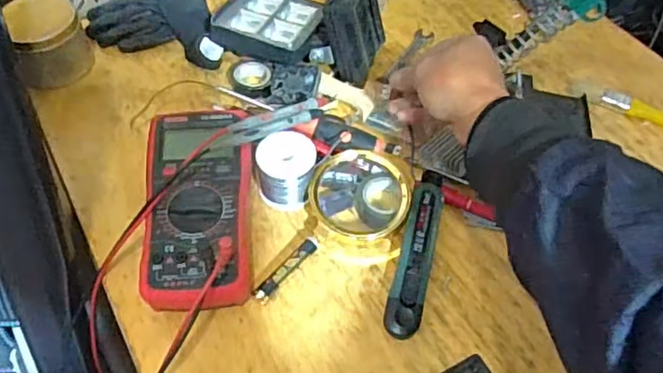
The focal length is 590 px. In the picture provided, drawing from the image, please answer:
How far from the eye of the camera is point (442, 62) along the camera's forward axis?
19.03 inches

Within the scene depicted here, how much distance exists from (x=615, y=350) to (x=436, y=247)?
0.25 m

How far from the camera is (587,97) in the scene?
64.5cm

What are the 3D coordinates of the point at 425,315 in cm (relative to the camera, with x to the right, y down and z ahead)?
(7.8, 10.7, 49.0)

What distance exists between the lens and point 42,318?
52.1 centimetres

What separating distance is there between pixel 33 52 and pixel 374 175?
1.194ft

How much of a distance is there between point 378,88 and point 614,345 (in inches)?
15.81

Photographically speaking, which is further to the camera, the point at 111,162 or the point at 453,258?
the point at 111,162

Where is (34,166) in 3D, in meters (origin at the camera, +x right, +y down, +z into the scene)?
(-0.214, -0.015, 0.428)

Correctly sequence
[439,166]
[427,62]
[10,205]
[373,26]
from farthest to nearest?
[373,26]
[439,166]
[427,62]
[10,205]

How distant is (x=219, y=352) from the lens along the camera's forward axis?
1.533 ft

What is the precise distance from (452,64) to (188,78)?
1.014 ft

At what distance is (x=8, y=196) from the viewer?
1.456ft

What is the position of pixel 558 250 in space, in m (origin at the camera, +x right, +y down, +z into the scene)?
(0.129, 0.036, 0.336)

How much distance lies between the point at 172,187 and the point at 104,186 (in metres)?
0.10

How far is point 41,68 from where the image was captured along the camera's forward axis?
0.62 meters

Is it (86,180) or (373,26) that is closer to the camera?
(86,180)

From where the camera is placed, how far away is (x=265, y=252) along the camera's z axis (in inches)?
20.62

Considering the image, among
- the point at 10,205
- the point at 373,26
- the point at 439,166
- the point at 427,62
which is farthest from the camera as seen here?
the point at 373,26

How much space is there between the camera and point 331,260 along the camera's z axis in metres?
0.52

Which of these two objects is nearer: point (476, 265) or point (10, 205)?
point (10, 205)

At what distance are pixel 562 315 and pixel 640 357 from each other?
0.177ft

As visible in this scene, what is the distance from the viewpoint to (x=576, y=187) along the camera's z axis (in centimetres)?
33.7
